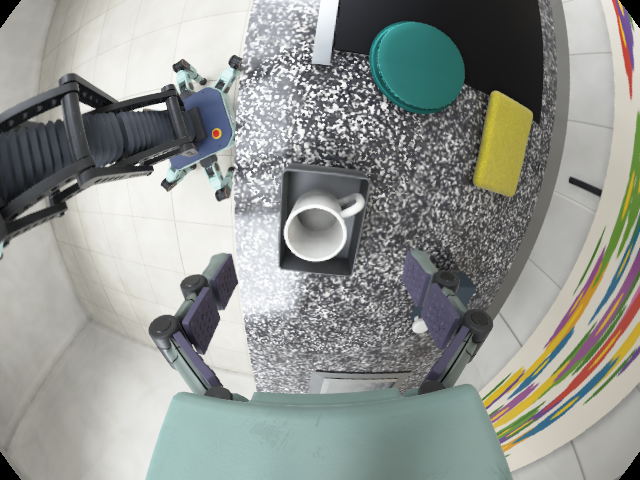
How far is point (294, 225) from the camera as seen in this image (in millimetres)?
345

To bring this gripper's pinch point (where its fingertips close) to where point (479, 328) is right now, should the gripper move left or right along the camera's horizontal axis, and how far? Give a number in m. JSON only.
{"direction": "right", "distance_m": 0.064}

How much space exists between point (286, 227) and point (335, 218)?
0.360 ft

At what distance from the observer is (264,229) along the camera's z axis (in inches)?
15.63

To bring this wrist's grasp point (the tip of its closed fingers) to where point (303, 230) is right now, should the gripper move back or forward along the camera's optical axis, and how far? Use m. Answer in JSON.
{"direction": "forward", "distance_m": 0.231}

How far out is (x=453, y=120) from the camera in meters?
0.299

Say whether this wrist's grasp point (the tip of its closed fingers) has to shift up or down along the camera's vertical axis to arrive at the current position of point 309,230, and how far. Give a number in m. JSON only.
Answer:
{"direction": "up", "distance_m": 0.033}

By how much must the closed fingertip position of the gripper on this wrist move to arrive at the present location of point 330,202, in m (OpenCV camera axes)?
(0.014, -0.067, 0.166)

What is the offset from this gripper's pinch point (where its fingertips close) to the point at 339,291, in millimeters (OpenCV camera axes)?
(39, 86, 315)

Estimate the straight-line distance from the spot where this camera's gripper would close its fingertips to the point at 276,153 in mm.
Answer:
259

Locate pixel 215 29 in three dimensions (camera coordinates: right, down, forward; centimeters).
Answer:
(-59.9, -120.6, 83.2)

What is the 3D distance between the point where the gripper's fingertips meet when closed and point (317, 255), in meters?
0.180

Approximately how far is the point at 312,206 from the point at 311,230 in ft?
0.363

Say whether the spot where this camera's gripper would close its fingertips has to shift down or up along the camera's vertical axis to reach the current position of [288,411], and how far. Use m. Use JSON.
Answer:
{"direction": "down", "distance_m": 0.020}

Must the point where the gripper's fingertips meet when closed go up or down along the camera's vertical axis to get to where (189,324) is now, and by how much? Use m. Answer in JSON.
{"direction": "down", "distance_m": 0.018}

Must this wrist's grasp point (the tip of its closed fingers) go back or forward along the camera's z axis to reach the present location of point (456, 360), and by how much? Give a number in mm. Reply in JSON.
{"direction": "back", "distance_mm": 76}

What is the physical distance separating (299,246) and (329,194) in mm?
91

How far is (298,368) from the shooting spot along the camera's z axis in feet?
1.938

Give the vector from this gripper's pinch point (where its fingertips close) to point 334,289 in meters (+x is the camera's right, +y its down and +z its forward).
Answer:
(0.029, 0.082, 0.313)

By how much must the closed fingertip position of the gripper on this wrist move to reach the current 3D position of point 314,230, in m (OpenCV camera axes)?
(-0.009, -0.033, 0.246)
